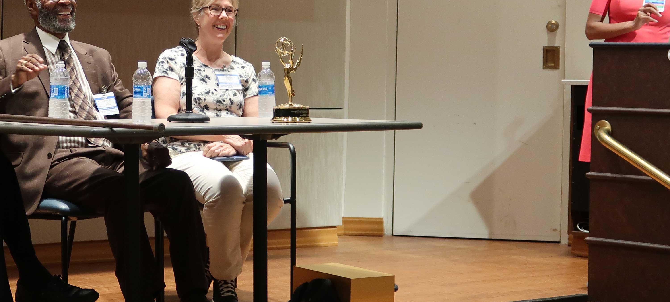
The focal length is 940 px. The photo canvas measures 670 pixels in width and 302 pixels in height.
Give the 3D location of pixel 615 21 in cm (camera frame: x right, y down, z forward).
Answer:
(126, -58, 430)

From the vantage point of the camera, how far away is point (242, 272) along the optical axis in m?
4.26

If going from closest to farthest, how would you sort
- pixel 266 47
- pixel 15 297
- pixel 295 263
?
pixel 15 297 → pixel 295 263 → pixel 266 47

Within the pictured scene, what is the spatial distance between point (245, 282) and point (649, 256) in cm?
162

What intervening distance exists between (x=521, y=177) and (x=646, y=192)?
6.15 ft

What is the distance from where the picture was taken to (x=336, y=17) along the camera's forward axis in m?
5.05

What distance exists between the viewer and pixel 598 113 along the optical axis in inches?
145

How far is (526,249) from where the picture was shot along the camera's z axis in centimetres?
520

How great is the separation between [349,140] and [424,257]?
885mm

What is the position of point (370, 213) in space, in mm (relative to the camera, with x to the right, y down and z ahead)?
(201, 361, 5490)

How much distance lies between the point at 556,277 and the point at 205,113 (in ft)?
5.98

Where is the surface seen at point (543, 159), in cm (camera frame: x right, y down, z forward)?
(118, 5, 542)

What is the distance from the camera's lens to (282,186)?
4909 mm

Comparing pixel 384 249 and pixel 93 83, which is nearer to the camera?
pixel 93 83

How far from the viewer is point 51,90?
2.84m

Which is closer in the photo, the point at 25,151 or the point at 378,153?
the point at 25,151

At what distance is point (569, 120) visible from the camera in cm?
528

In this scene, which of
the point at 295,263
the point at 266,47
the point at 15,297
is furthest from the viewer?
the point at 266,47

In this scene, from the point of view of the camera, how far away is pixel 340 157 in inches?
199

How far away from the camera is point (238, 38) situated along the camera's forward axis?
15.4 ft

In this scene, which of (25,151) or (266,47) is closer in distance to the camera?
(25,151)

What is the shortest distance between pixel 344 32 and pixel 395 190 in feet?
3.37

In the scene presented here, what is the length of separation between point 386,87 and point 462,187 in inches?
28.7
